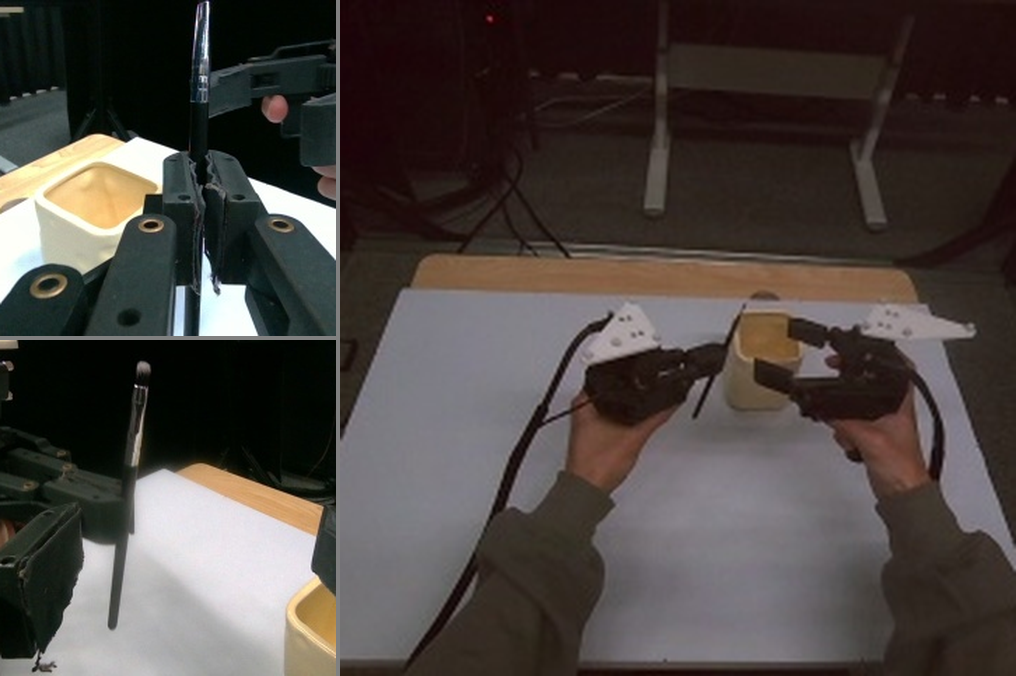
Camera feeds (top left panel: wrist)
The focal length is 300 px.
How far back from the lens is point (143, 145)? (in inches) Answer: Its depth is about 22 inches.
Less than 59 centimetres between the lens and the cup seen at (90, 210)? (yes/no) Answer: Yes
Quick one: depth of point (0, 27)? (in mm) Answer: 1977 millimetres.
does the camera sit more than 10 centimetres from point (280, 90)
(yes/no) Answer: Yes
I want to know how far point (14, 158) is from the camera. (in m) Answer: 1.60 metres or so.
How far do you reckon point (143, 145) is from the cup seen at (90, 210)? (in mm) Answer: About 274 millimetres, straight-line.
